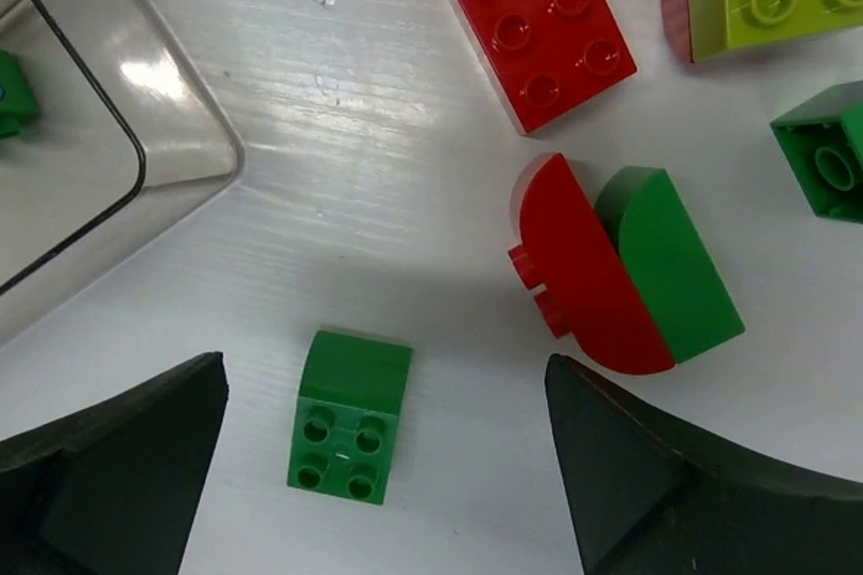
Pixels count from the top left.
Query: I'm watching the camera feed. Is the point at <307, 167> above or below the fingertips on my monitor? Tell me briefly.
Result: In the picture, the point at <307, 167> is above the fingertips.
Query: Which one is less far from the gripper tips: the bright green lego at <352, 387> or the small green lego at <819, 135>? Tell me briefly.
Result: That would be the bright green lego.
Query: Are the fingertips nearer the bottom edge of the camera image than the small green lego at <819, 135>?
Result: Yes.
